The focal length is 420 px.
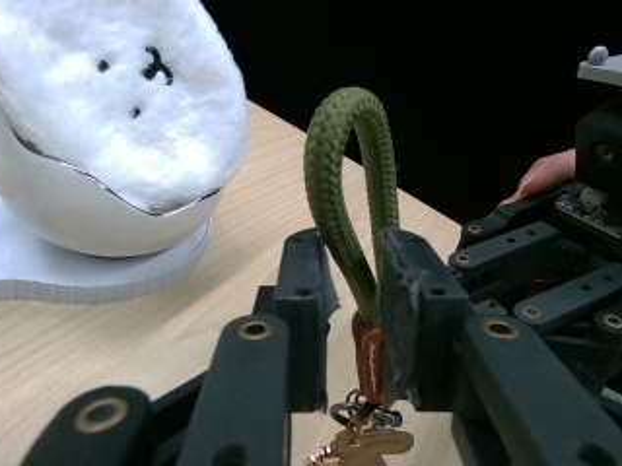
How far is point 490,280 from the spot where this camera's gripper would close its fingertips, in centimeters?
7.4

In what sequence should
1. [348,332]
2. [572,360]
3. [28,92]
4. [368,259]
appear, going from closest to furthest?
[572,360] → [28,92] → [348,332] → [368,259]

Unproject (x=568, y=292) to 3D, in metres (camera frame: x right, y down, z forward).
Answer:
(0.083, 0.019, 0.133)

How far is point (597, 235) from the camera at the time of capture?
15.2 centimetres

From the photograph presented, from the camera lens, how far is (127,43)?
0.228 m

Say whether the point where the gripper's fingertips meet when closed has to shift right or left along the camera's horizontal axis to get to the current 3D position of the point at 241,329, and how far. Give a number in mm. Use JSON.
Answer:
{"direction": "left", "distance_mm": 24}

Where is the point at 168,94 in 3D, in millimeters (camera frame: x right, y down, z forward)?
(-83, -80, 245)

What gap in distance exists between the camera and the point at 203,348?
0.837ft

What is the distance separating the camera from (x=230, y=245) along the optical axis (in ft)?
1.111

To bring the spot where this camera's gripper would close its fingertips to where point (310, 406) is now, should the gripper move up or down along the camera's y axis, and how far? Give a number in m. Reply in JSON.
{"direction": "down", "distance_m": 0.026}

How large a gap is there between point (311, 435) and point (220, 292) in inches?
4.50

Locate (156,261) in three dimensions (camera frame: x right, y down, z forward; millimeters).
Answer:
(-102, 19, 280)

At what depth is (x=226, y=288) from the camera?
0.986ft

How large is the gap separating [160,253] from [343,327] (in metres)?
0.138

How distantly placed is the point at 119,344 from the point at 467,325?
0.725ft

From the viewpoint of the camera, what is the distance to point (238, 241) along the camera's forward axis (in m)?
0.346

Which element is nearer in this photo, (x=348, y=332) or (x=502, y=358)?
(x=502, y=358)

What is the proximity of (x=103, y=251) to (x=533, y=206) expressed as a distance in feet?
0.726

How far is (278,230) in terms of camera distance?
0.377 meters

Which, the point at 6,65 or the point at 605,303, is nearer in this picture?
the point at 605,303

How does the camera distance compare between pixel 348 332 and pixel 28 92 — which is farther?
pixel 348 332

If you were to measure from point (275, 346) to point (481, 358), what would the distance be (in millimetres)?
32

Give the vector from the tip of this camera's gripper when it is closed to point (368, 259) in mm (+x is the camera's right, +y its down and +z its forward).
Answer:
(40, 16, 270)

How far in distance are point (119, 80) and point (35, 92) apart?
0.143ft

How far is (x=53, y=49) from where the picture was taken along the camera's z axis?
20.2 cm

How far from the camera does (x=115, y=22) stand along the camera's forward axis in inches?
8.75

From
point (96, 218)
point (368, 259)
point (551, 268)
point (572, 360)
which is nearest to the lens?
point (572, 360)
